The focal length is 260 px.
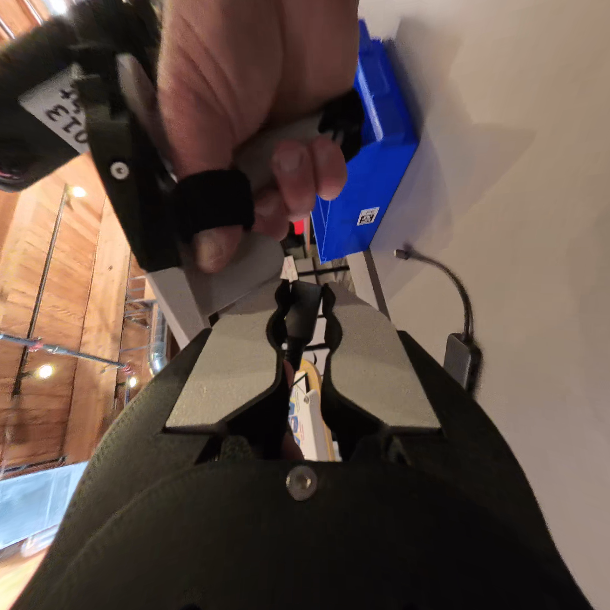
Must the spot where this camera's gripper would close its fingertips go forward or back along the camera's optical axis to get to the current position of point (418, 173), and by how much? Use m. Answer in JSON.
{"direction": "forward", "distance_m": 0.170}

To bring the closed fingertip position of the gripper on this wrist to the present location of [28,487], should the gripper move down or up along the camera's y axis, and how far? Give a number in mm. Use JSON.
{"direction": "down", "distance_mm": 1044}

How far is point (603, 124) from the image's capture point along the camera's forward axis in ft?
0.444

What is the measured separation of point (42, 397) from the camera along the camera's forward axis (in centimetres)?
243.4

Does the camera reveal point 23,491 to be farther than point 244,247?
Yes

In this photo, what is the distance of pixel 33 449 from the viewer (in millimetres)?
2295

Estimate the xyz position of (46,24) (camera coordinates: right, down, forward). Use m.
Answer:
(-0.112, -0.121, 0.110)

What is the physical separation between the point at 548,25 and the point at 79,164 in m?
4.774

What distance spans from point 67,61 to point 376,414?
189 millimetres

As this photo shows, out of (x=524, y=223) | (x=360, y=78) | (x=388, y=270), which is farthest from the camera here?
(x=388, y=270)

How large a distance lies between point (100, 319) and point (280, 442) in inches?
150.01

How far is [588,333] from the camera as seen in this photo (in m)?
0.157

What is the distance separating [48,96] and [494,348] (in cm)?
34.1

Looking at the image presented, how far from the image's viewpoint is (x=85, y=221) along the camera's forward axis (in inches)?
130.37

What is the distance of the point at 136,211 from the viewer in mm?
96

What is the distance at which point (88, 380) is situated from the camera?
9.126 ft

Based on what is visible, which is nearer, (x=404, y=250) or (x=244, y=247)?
(x=244, y=247)

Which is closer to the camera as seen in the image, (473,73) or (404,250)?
(473,73)

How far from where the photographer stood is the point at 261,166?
12.6cm

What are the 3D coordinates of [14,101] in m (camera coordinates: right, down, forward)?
(-0.127, -0.089, 0.112)

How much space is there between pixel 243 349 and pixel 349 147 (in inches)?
4.98

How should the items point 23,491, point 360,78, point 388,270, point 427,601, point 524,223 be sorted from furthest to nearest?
point 23,491
point 388,270
point 360,78
point 524,223
point 427,601

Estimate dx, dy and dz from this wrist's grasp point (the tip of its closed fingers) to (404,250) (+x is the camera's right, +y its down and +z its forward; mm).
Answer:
(146, -70, 236)

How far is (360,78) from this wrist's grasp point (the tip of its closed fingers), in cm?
32.3

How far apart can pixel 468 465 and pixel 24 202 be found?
3326mm

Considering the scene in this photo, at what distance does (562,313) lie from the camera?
170 millimetres

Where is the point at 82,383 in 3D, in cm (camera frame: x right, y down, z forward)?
(-240.9, 84.8, 277.1)
